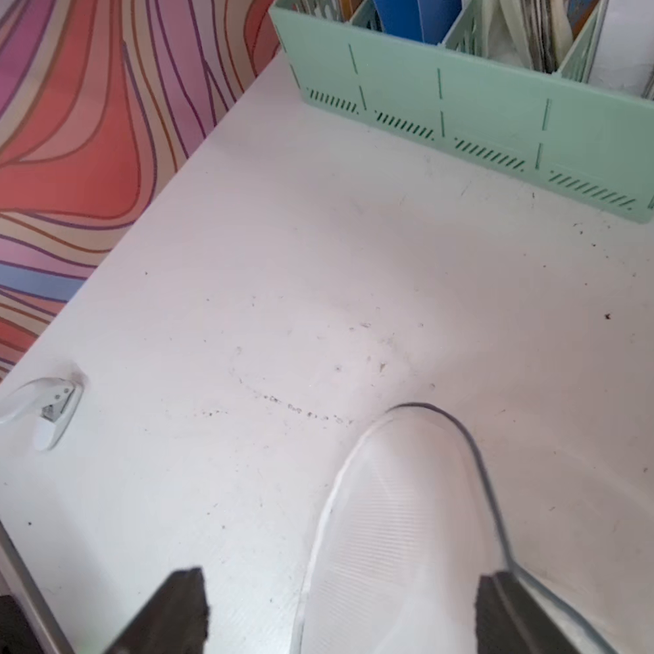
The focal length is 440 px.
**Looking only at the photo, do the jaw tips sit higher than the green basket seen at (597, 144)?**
no

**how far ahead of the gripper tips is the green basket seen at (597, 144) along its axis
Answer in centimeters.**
25.1

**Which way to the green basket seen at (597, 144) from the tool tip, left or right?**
right

